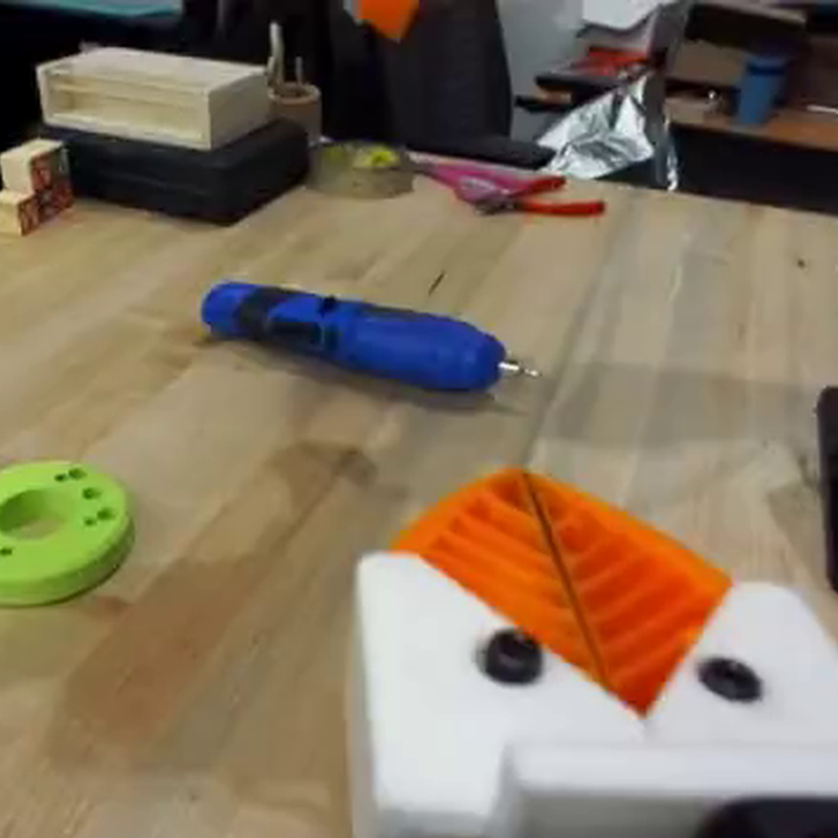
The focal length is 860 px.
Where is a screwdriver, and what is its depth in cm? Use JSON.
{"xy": [427, 351], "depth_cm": 52.5}
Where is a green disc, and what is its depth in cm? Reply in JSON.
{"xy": [31, 531], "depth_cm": 42.3}
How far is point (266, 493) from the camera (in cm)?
45.9
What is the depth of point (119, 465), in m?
0.477
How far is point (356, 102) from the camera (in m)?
1.520
